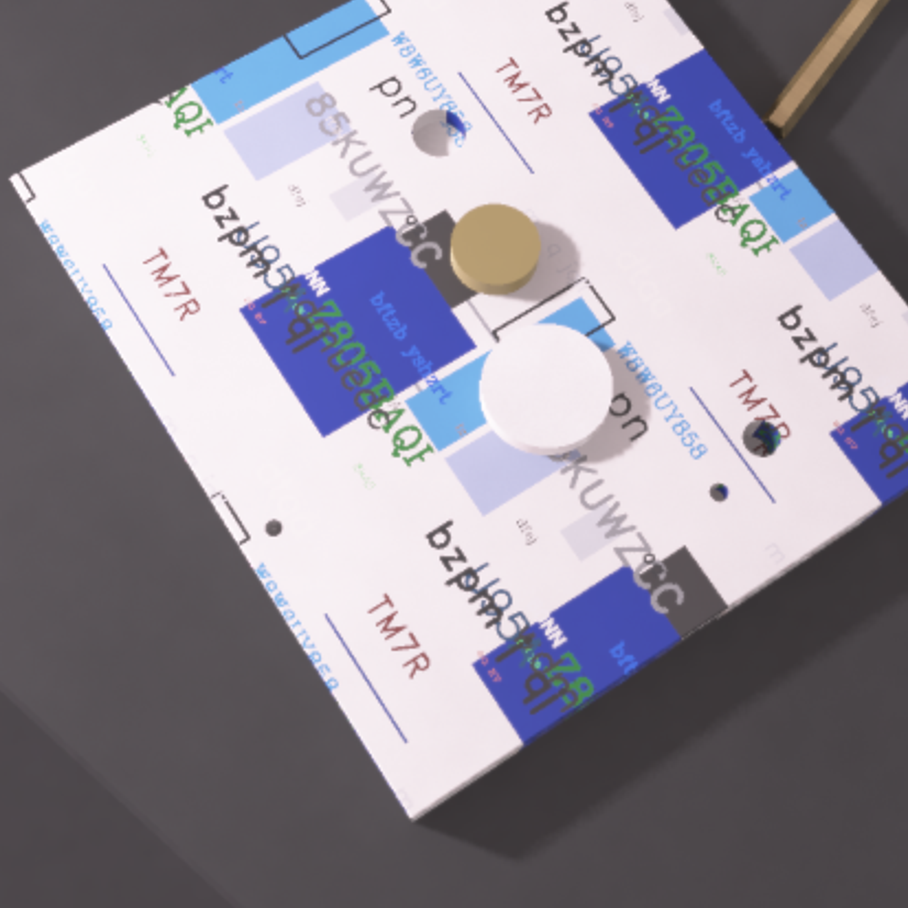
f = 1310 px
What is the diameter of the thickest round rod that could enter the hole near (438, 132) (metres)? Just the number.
0.016

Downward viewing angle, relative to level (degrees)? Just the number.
72

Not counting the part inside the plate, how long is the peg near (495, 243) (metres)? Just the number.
0.007

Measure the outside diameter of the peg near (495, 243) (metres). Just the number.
0.026

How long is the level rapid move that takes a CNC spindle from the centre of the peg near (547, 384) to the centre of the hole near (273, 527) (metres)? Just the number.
0.084

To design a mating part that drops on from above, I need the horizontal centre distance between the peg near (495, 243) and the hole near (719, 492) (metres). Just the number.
0.094

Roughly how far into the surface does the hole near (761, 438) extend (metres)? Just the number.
0.014

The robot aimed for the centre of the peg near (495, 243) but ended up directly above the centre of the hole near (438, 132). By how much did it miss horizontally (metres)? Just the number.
0.043

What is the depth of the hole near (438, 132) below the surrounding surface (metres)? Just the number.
0.007

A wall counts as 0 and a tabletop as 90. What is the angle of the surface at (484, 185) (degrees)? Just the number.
90

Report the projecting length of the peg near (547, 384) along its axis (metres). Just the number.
0.007

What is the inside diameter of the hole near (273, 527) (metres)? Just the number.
0.005

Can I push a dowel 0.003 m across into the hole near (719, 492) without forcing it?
Yes.

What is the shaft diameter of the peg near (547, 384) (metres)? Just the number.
0.037

